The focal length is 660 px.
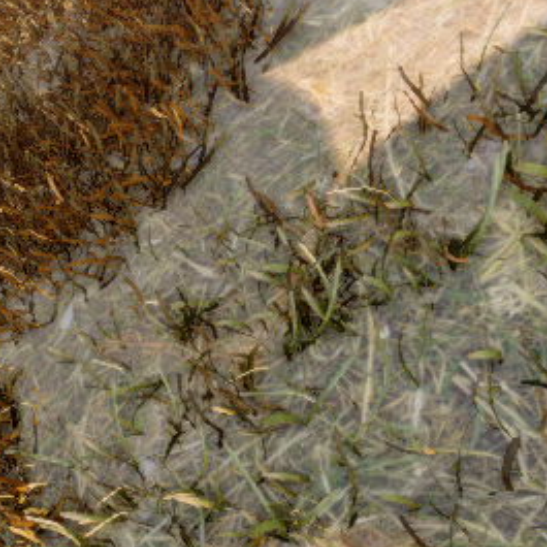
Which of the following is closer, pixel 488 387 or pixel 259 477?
pixel 488 387

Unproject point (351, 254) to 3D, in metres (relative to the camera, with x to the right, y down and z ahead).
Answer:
(0.34, -0.06, 3.33)

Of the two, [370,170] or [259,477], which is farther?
[370,170]

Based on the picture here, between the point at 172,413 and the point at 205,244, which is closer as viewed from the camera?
the point at 172,413

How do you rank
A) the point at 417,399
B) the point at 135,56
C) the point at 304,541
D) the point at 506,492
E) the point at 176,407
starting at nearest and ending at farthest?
the point at 506,492
the point at 304,541
the point at 417,399
the point at 176,407
the point at 135,56

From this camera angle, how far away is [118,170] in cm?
498

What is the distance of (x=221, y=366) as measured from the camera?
130 inches

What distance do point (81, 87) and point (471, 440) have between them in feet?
14.6

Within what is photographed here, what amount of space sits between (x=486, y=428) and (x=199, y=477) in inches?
45.9

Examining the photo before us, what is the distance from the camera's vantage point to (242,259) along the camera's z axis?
3732 mm

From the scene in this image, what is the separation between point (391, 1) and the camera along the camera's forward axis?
15.1 feet

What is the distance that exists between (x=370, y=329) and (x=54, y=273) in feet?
8.36

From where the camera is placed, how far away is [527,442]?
2.44 m

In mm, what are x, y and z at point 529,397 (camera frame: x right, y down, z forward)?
(880, 465, 2541)

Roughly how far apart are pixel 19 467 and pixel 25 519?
0.30m

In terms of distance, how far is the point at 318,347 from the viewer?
310 cm

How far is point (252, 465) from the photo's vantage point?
284 cm

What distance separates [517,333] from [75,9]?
261 inches

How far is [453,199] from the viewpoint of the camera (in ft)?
10.8

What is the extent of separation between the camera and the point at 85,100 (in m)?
5.65

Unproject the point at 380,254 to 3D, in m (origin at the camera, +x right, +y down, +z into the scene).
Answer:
(0.46, -0.06, 3.29)

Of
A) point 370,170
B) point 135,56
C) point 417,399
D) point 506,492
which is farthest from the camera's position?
point 135,56

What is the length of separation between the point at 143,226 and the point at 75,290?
0.63 metres
